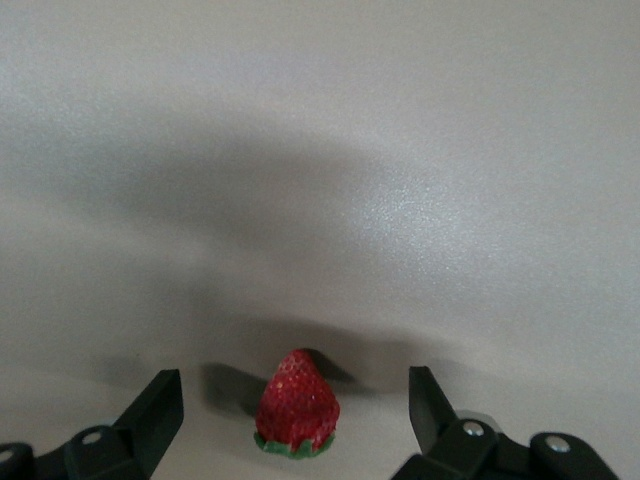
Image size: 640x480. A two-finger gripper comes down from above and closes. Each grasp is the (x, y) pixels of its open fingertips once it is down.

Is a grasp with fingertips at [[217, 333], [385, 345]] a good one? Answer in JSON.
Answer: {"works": false, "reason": "misses"}

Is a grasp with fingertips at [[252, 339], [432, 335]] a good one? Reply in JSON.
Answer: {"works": false, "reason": "misses"}

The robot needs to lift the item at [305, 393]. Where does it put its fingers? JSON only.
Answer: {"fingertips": [[230, 388], [364, 397]]}

